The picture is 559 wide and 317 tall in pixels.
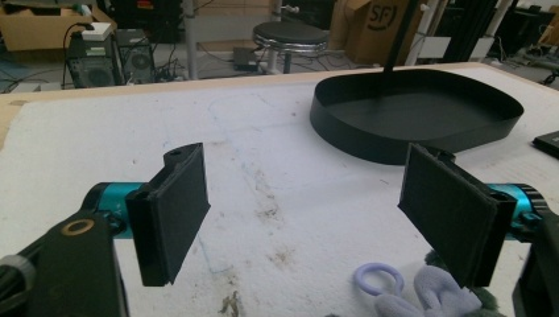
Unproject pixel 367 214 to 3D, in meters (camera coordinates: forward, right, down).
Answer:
(0.225, 0.069, 0.044)

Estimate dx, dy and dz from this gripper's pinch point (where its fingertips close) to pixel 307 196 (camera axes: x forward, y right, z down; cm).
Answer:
(12.0, 1.3, 2.3)

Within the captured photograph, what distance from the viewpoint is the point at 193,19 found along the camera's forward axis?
1.594 metres

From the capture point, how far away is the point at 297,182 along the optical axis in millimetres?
245

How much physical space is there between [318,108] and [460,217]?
23.6 cm

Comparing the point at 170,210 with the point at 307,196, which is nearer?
the point at 170,210

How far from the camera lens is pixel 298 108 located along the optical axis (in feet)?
1.172

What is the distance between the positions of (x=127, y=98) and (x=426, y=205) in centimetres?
34.2

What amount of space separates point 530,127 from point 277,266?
0.419 meters

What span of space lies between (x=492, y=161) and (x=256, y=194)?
0.855 feet

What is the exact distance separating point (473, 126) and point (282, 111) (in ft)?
0.822

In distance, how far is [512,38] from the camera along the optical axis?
336.1 cm

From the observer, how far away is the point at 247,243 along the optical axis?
0.192 metres

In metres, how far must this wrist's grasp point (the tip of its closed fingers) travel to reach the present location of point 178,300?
0.106

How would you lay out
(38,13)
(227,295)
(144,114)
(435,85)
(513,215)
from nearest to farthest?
(513,215) → (227,295) → (144,114) → (435,85) → (38,13)

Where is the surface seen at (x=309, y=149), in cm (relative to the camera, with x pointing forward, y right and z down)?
(28.7, 2.9, -0.9)

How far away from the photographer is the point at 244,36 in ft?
5.964

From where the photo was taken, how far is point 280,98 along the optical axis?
375 mm

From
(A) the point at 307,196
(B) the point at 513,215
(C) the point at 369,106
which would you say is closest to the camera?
(B) the point at 513,215

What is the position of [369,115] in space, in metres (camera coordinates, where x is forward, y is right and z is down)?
(0.359, 0.113, -0.054)

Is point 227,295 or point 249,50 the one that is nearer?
point 227,295

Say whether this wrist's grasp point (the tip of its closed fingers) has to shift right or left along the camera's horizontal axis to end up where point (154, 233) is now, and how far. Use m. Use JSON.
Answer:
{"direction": "left", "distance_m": 0.041}

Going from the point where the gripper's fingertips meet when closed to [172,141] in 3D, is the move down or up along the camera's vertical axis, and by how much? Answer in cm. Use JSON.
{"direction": "up", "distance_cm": 2.3}

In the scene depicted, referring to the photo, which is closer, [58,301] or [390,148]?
[58,301]

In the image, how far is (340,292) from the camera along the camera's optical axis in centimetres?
17.1

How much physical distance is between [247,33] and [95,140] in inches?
68.46

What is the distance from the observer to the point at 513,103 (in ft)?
1.239
